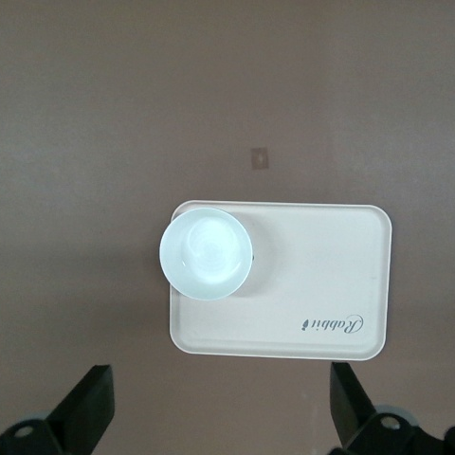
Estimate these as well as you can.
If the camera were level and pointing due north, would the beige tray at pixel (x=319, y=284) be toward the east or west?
east

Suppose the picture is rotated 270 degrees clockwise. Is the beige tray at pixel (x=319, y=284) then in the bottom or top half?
top

